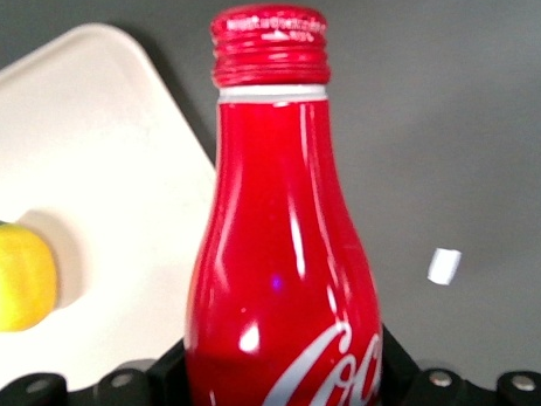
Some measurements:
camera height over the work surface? about 323 mm
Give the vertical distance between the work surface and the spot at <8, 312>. about 39 mm
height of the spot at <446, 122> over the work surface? about 0 mm
